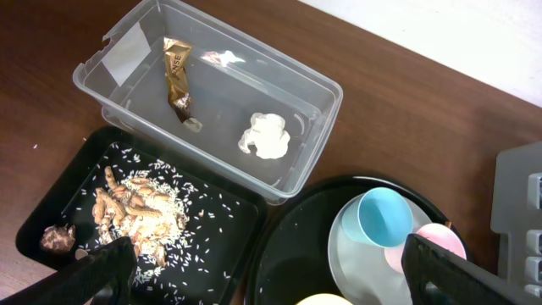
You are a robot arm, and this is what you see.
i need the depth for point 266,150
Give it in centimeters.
Somewhere near 41.7 cm.
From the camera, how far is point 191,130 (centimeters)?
Close to 41.5 cm.
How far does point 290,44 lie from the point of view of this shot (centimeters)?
Its depth is about 53.8 cm.
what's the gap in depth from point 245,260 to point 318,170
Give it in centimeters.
Around 7.0 cm deeper.
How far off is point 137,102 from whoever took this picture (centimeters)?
The depth is 44.3 cm.
